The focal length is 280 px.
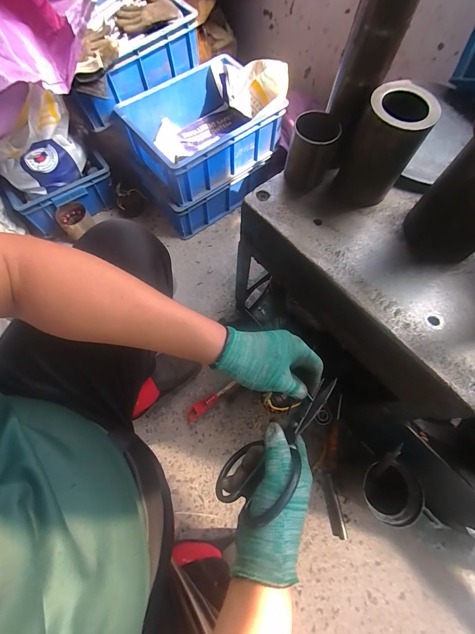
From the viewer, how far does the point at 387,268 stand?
43.6 cm

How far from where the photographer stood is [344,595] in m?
0.65

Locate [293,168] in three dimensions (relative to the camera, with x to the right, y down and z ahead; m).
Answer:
(0.091, -0.242, 0.461)

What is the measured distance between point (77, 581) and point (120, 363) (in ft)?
0.87

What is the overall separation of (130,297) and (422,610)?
93.2cm

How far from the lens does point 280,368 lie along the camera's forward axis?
13.19 inches

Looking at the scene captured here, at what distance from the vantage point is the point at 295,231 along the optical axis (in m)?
0.45

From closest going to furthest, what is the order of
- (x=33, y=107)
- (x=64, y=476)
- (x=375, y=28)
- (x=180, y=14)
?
(x=64, y=476), (x=375, y=28), (x=33, y=107), (x=180, y=14)

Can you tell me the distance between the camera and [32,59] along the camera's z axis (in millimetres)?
549

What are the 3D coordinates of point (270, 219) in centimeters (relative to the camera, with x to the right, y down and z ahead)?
(5.3, -15.8, 46.0)

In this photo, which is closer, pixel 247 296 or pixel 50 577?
pixel 50 577

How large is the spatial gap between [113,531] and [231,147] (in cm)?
85.0

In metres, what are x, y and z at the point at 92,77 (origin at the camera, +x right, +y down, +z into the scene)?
(-0.342, -0.564, 0.667)

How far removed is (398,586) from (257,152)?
118.3 centimetres

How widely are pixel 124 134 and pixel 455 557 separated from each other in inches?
55.41

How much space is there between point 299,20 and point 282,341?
1.17 metres

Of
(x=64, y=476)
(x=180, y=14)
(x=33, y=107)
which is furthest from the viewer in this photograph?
(x=180, y=14)

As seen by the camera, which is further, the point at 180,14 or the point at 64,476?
the point at 180,14

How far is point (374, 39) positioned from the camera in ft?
1.11

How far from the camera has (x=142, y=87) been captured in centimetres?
80.6

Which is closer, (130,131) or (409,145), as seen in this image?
(409,145)

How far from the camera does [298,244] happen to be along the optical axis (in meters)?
0.44

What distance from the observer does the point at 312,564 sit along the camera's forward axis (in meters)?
0.67
